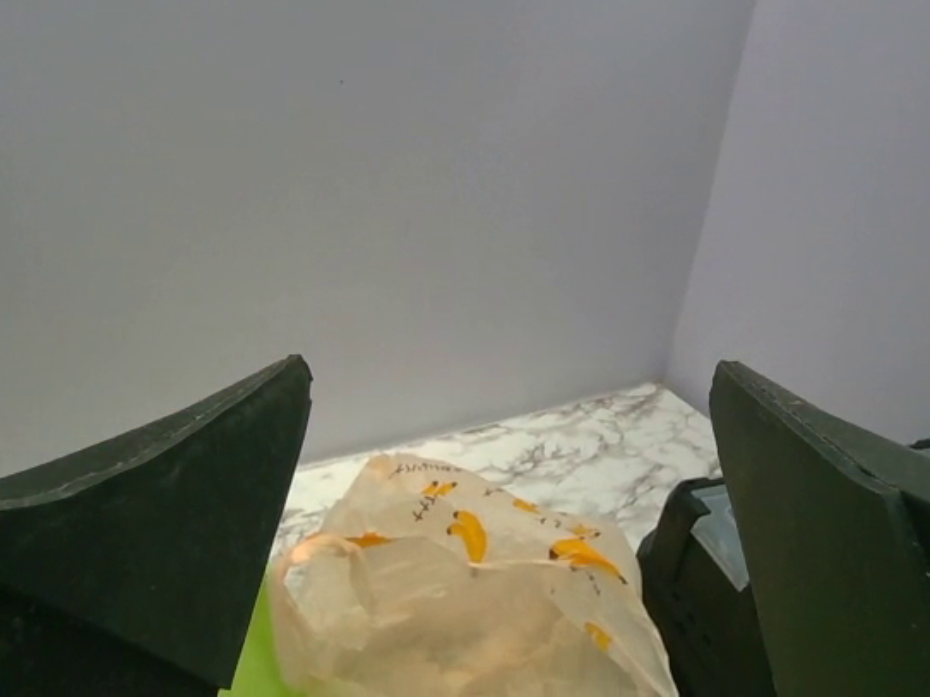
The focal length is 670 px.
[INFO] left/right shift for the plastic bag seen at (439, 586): Left by 66 mm.
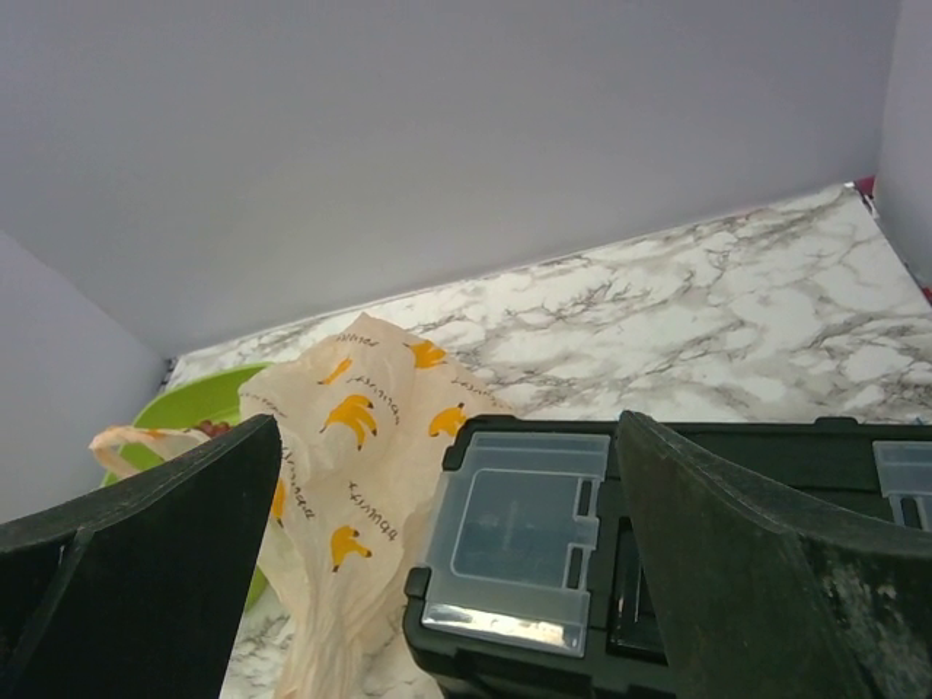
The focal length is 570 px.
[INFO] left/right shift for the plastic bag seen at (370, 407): Left by 87 mm.
